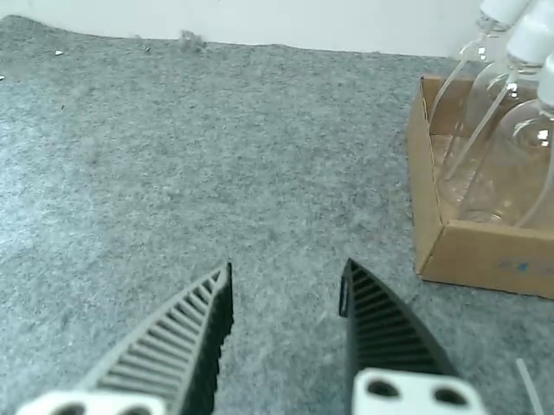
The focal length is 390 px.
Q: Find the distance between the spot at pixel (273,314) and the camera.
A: 24.2 cm.
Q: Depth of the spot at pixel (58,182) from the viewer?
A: 33.6 cm.
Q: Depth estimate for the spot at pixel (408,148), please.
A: 33.9 cm.
